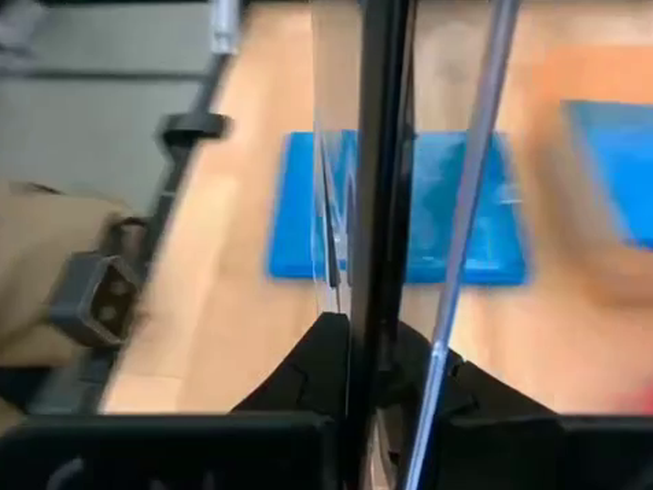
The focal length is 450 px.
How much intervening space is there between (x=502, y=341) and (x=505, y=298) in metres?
0.03

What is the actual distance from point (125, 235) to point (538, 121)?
0.33 m

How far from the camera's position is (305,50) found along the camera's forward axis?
467mm

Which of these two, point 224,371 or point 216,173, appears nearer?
point 224,371

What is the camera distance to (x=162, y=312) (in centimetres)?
29.3

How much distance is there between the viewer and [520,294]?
0.29 meters

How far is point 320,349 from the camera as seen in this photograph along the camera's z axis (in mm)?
81

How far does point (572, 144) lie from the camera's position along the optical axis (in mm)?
295

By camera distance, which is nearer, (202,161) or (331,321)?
(331,321)

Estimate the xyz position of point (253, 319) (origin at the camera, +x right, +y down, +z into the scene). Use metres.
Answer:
(-0.047, 0.047, 0.287)

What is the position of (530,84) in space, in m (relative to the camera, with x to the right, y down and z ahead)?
(0.184, -0.145, 0.409)

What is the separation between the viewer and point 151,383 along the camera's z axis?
0.869 feet

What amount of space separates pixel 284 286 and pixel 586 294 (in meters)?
0.19

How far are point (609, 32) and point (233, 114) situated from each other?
0.38 meters

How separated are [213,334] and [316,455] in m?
0.26

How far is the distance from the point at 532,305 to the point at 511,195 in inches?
3.20

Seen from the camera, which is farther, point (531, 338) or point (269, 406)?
point (531, 338)

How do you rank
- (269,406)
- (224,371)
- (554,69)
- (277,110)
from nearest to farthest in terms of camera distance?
(269,406)
(224,371)
(554,69)
(277,110)

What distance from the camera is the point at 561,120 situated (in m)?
0.31

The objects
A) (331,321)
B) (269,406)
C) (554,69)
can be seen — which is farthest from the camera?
(554,69)

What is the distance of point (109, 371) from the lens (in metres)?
0.27

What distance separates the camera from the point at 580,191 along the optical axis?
10.91 inches

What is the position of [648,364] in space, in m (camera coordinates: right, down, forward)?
(0.182, 0.068, 0.257)
